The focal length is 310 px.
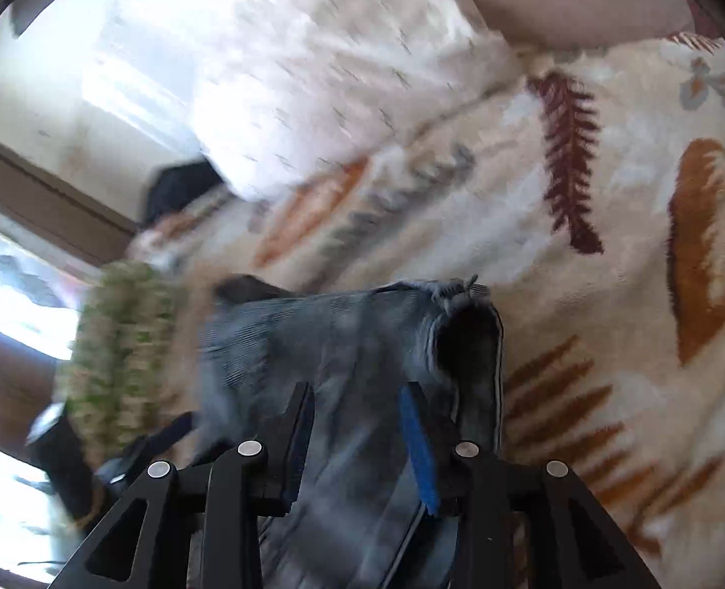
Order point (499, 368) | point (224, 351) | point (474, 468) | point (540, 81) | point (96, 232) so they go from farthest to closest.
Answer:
point (96, 232)
point (540, 81)
point (224, 351)
point (499, 368)
point (474, 468)

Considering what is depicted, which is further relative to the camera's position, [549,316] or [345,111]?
[345,111]

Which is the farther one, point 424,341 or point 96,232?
point 96,232

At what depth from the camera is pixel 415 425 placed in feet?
0.291

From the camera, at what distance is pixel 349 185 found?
0.952ft

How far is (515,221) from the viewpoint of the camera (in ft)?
0.546

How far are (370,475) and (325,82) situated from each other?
30.0cm

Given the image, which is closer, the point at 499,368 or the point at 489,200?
the point at 499,368

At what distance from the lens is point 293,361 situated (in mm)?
144

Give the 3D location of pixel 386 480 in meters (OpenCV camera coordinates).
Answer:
(0.010, 0.073, 0.106)

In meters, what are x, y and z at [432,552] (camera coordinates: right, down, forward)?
(0.028, 0.099, 0.085)

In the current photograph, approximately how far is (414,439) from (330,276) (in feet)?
0.588

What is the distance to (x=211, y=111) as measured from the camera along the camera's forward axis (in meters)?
0.316

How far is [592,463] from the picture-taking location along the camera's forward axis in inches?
3.62

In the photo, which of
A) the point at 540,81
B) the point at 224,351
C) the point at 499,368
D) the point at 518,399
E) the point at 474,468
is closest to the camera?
the point at 474,468

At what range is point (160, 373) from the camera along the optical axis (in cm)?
39.0

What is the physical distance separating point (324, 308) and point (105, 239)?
117.6 cm

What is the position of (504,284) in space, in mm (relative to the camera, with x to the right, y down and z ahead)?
(79, -6, 158)

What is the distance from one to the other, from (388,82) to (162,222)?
1.761ft

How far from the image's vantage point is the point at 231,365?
0.165 meters

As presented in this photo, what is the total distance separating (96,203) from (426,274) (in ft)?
4.068

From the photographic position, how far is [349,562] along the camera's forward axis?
0.092 metres
